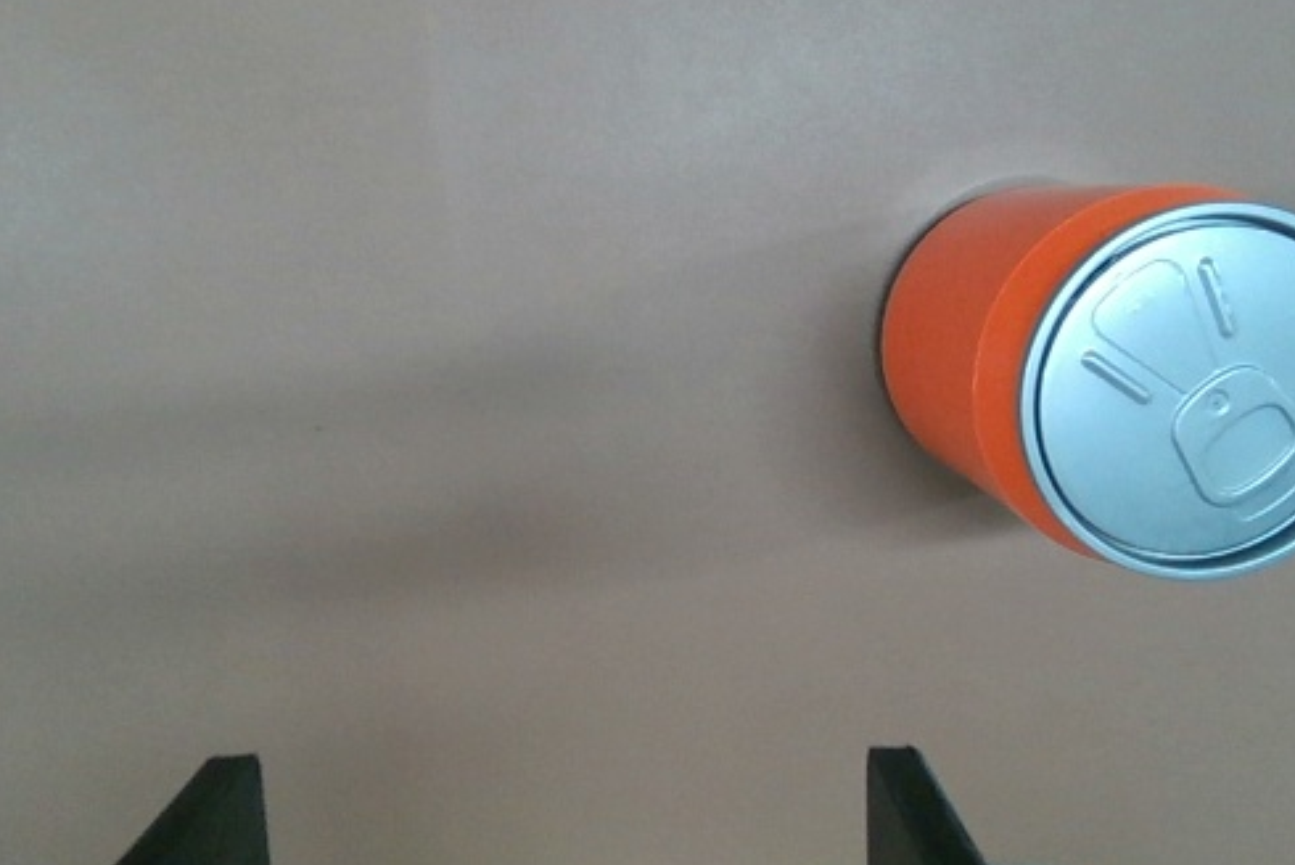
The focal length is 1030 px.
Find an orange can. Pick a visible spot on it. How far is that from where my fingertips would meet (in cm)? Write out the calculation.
Where the fingertips would meet: pixel (568, 765), depth ~ 16.4 cm
Orange can: pixel (1153, 369), depth ~ 43.2 cm
Forward = object depth - fingertip depth = 43.2 - 16.4 = 26.8 cm
Right of the fingertips ~ 23.1 cm
Down from the fingertips ~ -7.0 cm
Distance = sqrt(forward**2 + right**2 + down**2) = sqrt(26.8**2 + 23.1**2 + (-7.0)**2) = 36.1 cm
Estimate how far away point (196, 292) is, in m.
0.623
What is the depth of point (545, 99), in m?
0.603
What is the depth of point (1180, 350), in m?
0.431
